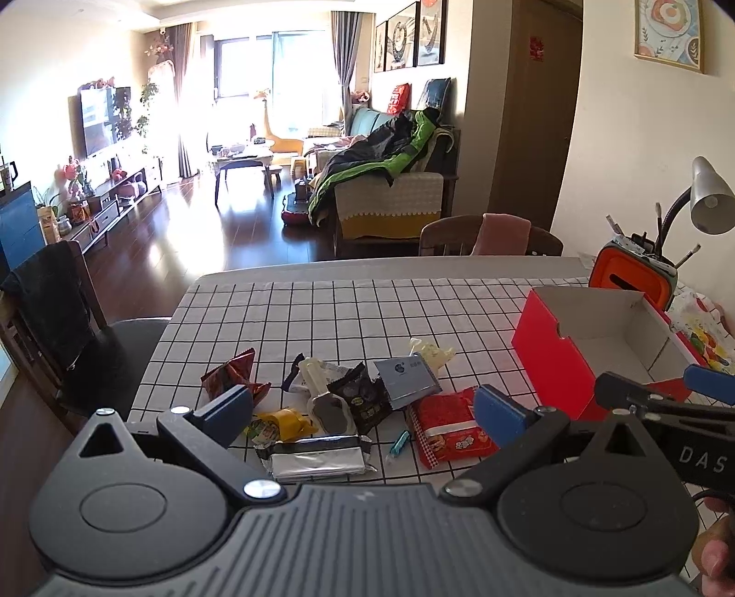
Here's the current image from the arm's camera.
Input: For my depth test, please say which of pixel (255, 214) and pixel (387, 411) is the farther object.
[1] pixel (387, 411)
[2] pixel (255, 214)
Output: 2
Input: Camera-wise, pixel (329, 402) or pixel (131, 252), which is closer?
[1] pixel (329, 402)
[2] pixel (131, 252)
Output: 1
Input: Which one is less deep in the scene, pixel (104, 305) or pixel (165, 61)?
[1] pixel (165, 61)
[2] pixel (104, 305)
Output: 2
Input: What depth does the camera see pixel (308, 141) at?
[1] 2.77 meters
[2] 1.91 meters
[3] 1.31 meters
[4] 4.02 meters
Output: 4
